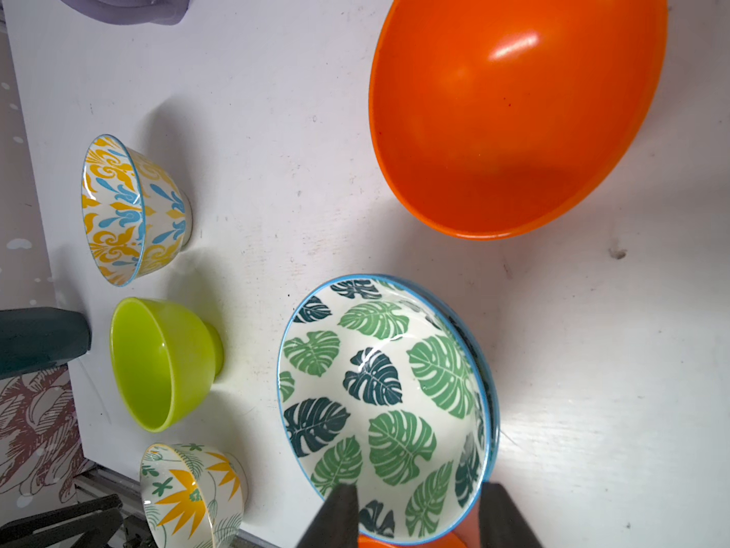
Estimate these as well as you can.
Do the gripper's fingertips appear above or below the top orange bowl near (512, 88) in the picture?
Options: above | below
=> below
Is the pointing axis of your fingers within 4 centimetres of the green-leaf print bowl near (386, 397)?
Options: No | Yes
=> No
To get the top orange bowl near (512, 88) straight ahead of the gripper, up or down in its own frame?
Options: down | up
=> up
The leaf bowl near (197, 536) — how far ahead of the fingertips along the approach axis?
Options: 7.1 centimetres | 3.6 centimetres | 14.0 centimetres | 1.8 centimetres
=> 14.0 centimetres
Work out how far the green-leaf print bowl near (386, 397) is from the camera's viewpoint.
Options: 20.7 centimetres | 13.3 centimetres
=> 20.7 centimetres
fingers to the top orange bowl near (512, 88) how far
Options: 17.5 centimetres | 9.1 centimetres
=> 17.5 centimetres
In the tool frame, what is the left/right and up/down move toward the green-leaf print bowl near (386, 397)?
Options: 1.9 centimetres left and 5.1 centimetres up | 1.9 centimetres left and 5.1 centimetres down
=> 1.9 centimetres left and 5.1 centimetres down
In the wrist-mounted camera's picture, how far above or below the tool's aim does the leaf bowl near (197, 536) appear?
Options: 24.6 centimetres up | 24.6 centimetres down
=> 24.6 centimetres down
